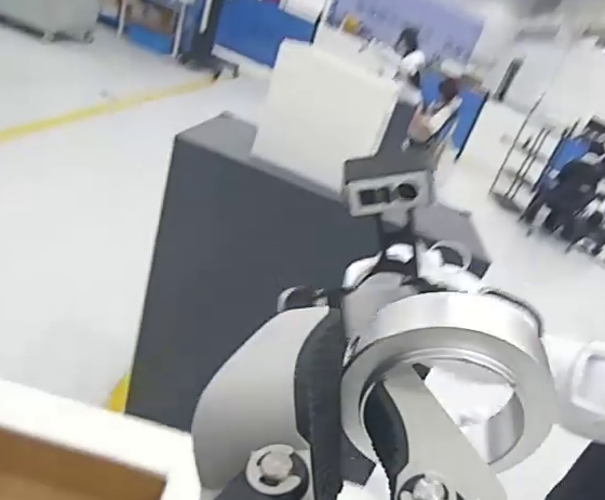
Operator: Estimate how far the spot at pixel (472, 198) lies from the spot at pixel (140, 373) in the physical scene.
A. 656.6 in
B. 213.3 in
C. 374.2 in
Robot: B. 213.3 in
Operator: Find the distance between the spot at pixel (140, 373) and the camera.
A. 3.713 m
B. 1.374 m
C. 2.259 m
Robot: B. 1.374 m
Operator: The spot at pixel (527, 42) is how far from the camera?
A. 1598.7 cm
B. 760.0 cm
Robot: B. 760.0 cm
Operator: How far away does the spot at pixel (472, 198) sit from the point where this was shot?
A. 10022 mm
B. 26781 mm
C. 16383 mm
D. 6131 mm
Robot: D. 6131 mm
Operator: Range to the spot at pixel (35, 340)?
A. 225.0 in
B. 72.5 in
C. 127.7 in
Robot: B. 72.5 in
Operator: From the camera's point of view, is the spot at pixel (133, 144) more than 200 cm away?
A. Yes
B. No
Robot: A. Yes
